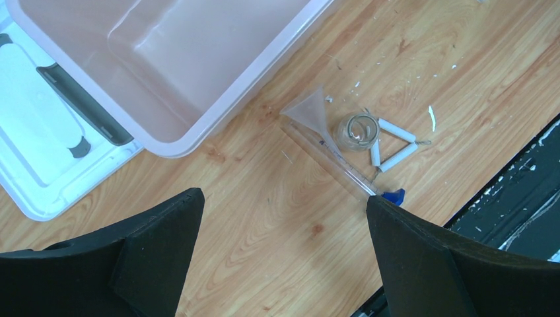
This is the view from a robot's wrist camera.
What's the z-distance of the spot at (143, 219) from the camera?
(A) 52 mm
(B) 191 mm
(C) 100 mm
C

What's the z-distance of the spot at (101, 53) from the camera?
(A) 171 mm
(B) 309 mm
B

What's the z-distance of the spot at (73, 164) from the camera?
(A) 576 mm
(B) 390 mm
B

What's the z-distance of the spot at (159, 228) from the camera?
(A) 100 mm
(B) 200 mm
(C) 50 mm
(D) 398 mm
A

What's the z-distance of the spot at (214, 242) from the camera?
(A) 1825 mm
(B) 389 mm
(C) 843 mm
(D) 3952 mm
B

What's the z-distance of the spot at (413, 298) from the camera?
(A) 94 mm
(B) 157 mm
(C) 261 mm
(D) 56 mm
A

